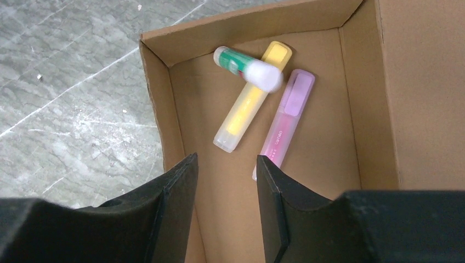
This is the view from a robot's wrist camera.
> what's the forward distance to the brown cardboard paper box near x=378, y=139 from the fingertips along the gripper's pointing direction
45 millimetres.
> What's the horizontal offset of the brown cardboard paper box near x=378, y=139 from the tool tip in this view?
129 millimetres right.
